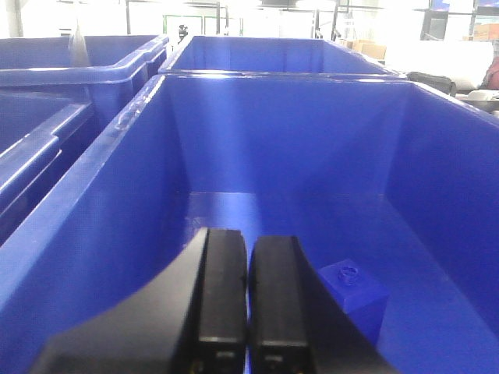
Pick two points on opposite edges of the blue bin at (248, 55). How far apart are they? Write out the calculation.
True span ≈ 33.7 cm
Opposite edges: (170, 54), (367, 58)
Apparent span = √((367 − 170)² + (58 − 54)²) = 197 px
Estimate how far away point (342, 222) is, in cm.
50.5
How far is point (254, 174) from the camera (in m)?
0.561
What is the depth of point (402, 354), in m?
0.318
